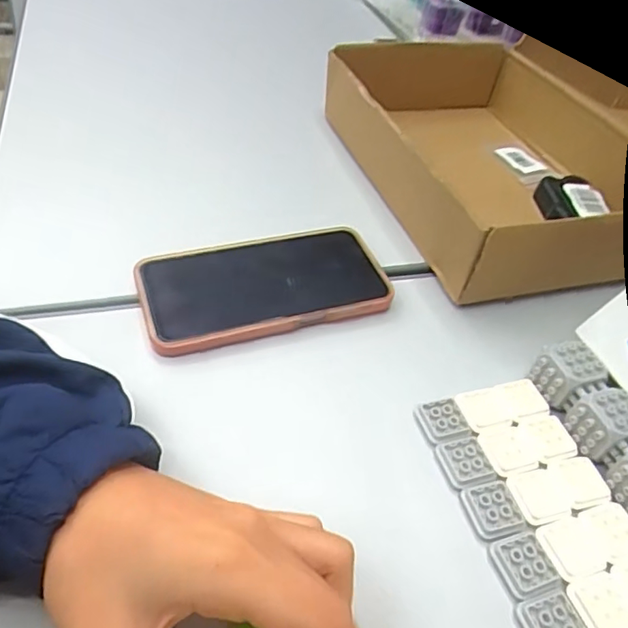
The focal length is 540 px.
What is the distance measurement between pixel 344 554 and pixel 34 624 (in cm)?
13.5

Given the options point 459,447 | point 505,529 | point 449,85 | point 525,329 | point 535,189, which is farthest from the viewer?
point 449,85

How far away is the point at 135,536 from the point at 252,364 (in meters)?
0.16

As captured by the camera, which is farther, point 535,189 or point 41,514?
point 535,189

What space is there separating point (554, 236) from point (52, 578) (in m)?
0.34

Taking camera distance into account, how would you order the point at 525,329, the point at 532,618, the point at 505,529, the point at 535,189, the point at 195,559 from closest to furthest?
the point at 195,559
the point at 532,618
the point at 505,529
the point at 525,329
the point at 535,189

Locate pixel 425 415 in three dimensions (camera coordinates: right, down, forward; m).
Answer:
(0.066, 0.060, 0.319)

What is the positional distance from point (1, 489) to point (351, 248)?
27.5cm

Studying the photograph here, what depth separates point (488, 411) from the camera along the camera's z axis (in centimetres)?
32.7

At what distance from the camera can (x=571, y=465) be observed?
307 millimetres

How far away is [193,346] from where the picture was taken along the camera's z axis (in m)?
0.34

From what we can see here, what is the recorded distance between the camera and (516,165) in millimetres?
539

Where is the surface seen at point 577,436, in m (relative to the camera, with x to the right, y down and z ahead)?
(0.154, 0.072, 0.318)

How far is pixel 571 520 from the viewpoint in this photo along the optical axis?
0.28 meters

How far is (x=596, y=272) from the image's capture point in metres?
0.41

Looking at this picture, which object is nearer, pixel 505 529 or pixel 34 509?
pixel 34 509

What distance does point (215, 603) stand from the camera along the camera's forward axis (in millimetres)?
181

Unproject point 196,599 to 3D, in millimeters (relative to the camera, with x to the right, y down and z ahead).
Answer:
(-39, 95, 181)

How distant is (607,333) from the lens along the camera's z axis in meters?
0.34

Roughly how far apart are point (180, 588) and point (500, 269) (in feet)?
0.93

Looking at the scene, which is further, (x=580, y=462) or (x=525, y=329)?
(x=525, y=329)

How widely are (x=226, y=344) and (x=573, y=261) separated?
25.0 cm

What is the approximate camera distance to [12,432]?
0.22 meters
